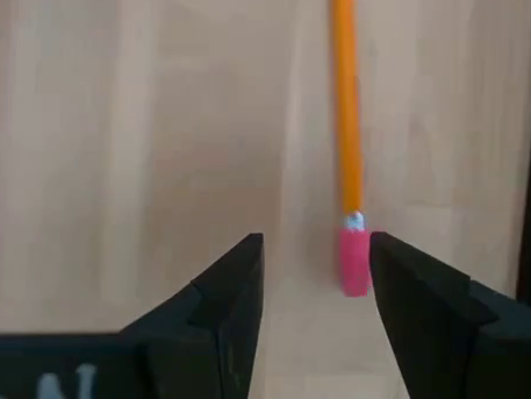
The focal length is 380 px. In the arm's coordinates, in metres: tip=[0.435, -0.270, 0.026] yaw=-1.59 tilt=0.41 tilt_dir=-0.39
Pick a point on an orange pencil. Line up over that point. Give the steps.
Orange pencil: at (354, 234)
Spot straight below the gripper: (303, 245)
Error right in the image ~ 0.018 m
Error up in the image ~ 0.004 m
Image right, in the arm's axes = (cos(yaw), sin(yaw)) = (cos(-1.59), sin(-1.59)) = (-0.019, -1.000)
Image up, in the arm's axes = (-sin(yaw), cos(yaw)) = (1.000, -0.019)
Move = error right * image right + error up * image up = 0.018 * (-0.019, -1.000) + 0.004 * (1.000, -0.019) = (0.004, -0.018) m
Goal = tip + move = (0.435, -0.270) + (0.004, -0.018) = (0.439, -0.288) m
Length of the move = sqrt(0.004**2 + (-0.018)**2) = 0.018 m
Already lined up (within 0.02 m)? 0.018 < 0.02, so yes
